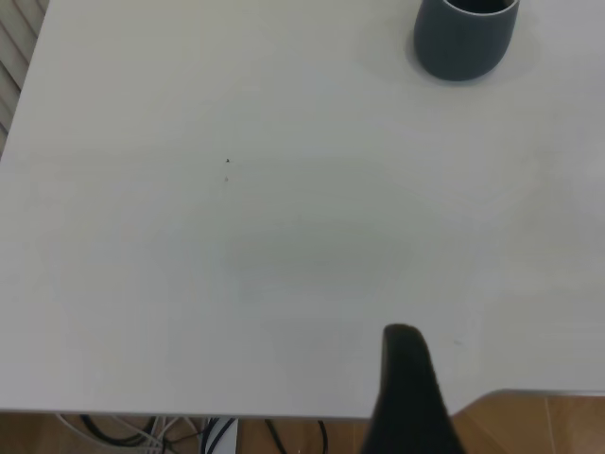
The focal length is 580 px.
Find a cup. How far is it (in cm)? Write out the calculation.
Location: (463, 43)
Endpoints: (413, 40), (509, 40)
Size in the image = 509 - 413 = 96 px
Physical size ~ 9.3 cm
Distance = focal length * physical size / size in the image = 580 * 9.3 / 96 = 56.2 cm
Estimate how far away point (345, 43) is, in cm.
62.0
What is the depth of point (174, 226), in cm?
53.3
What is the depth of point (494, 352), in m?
0.485
